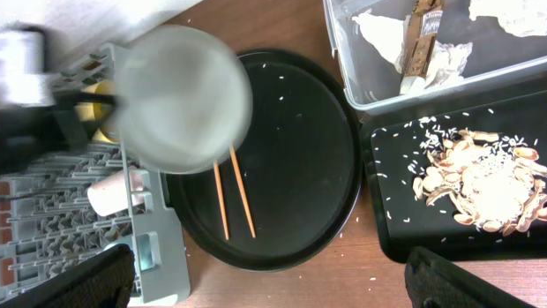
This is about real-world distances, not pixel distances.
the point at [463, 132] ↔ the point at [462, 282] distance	0.355 metres.
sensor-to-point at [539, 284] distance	0.322 metres.
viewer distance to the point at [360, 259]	0.405 metres.
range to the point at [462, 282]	0.069 metres.
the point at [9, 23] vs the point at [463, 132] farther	The point at [9, 23].
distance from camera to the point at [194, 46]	0.395 metres.
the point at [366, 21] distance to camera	0.406 metres.
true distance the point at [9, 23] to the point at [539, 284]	0.909 metres.
